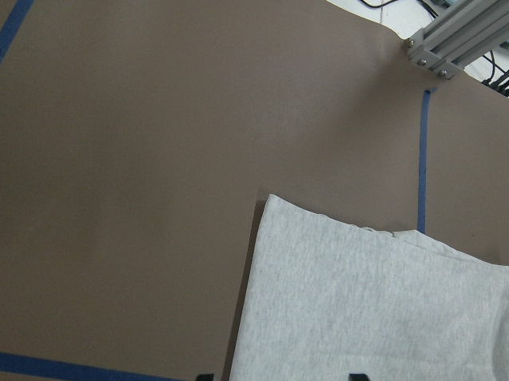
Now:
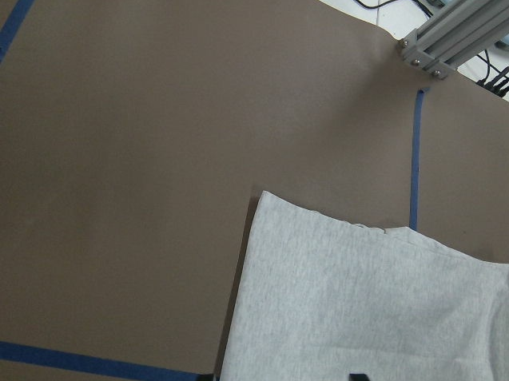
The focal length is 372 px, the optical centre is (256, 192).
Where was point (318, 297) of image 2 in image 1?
[326, 303]
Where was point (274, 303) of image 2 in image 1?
[282, 309]
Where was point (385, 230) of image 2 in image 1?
[393, 233]
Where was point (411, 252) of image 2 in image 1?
[420, 255]
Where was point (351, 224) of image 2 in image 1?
[360, 228]
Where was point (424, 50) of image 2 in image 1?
[431, 50]
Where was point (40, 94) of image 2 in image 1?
[41, 96]
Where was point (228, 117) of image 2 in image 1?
[233, 118]
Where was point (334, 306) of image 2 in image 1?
[343, 312]
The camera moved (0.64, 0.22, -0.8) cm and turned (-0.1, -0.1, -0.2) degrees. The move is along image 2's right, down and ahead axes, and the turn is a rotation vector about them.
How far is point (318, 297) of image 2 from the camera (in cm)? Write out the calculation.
In image 1: (326, 303)
Lens distortion: small
Corrected for the turn = (326, 303) rotated by (0.1, 0.1, 0.2) degrees = (326, 303)
Parallax in x = 326 - 318 = 8 px, too small to triangulate
Depth ≈ 32.3 cm
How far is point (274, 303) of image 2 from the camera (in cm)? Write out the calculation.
In image 1: (282, 309)
Lens distortion: small
Corrected for the turn = (282, 309) rotated by (0.1, 0.1, 0.2) degrees = (282, 308)
Parallax in x = 282 - 274 = 8 px, too small to triangulate
Depth ≈ 30.6 cm
